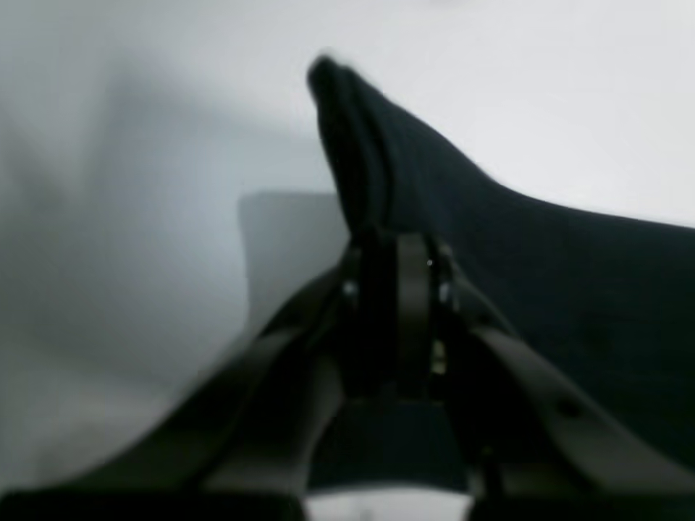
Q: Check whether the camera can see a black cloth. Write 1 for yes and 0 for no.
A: 1
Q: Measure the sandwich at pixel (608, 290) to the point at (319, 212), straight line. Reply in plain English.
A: There isn't a sandwich in this view.
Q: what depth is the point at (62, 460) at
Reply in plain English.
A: Looks like 19.9 cm.
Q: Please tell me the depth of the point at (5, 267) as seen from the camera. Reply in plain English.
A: Close to 20.7 cm.
